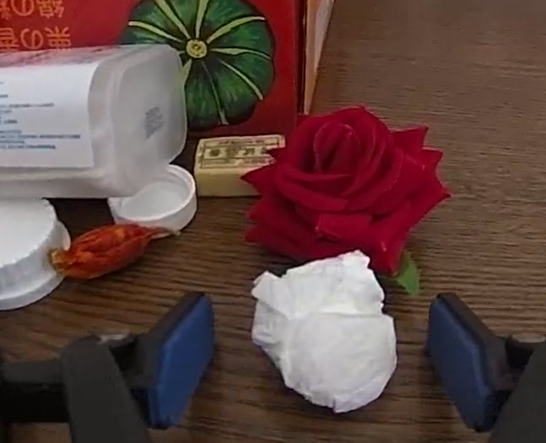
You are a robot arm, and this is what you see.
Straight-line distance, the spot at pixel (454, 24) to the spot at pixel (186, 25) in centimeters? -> ~18.1 cm
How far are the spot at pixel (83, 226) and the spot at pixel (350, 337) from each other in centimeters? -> ~10.9 cm
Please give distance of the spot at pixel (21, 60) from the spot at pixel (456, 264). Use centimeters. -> ~15.9 cm
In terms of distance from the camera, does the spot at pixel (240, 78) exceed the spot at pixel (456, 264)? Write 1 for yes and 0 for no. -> 1
